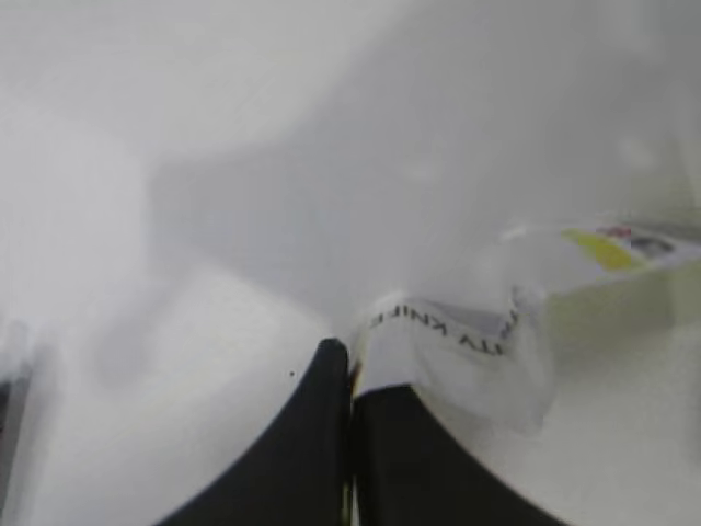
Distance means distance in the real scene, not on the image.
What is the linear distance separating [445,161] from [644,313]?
0.179ft

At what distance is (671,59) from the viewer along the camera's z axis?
108 millimetres

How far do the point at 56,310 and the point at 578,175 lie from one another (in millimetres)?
129

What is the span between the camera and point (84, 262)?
0.440 feet

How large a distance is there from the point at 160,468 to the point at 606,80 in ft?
0.462

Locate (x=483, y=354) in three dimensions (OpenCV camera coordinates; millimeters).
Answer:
(29, 25, 121)

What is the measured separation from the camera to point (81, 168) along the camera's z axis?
13.0 cm

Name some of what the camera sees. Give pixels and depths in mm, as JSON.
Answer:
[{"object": "paper", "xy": [460, 345], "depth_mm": 120}]

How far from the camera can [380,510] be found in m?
0.062

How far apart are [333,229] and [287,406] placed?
0.153 ft

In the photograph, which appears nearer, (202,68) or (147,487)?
(202,68)

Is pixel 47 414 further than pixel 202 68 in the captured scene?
Yes

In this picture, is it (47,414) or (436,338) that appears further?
(47,414)

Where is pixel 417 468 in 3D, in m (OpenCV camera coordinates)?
(0.009, 0.030, 0.071)

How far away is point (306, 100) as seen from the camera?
12.0cm

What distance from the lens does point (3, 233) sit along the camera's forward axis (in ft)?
0.446

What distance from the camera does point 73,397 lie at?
141 mm

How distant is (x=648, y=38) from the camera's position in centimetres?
10.8
